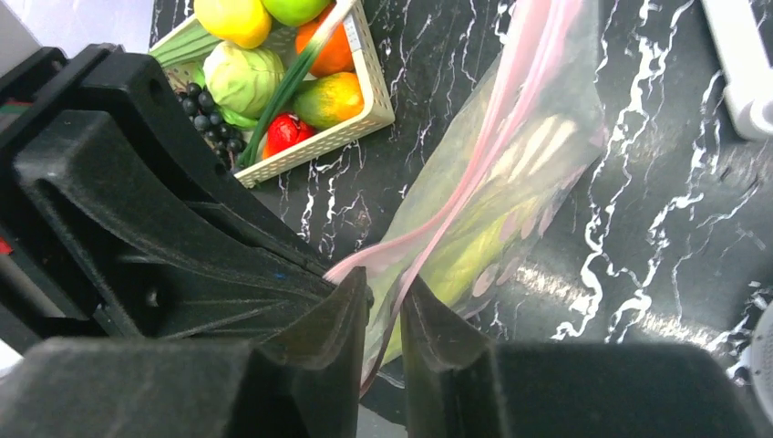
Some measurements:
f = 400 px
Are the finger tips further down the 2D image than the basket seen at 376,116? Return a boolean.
true
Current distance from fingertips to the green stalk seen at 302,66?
335 millimetres
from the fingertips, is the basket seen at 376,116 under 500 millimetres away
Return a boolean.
true
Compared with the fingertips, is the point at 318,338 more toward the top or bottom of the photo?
bottom
